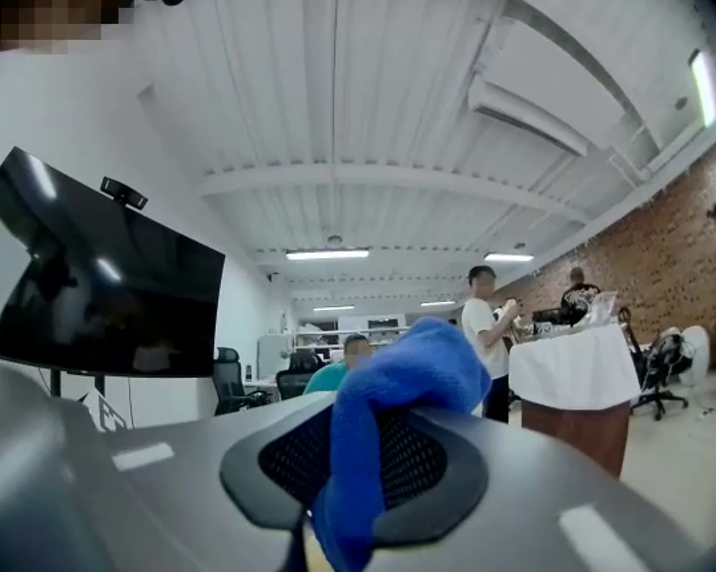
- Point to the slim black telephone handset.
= not in frame
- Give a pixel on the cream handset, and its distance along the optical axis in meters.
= no cream handset in this image
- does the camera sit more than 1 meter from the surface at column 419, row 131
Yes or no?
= yes
